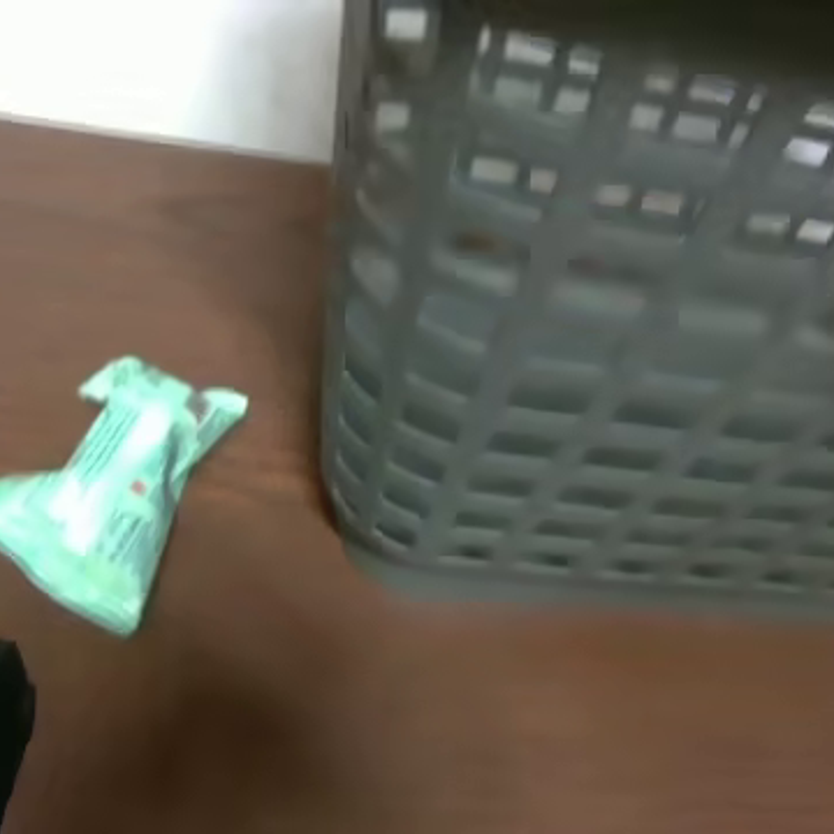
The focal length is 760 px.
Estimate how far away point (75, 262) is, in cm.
45.5
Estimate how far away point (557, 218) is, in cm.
17.6
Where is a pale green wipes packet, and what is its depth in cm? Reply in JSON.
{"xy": [75, 522], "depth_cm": 29.1}
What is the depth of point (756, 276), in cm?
19.0
